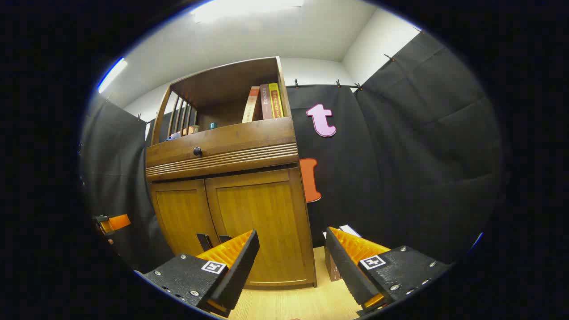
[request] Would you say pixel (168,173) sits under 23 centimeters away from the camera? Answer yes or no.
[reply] no
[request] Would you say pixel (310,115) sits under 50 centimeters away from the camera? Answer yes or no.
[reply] no
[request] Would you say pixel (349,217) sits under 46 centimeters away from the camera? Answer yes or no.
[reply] no
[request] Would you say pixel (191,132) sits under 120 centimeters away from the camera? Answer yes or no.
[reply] yes
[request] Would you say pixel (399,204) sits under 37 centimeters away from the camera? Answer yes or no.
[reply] no
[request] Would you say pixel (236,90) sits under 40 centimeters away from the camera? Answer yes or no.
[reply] no
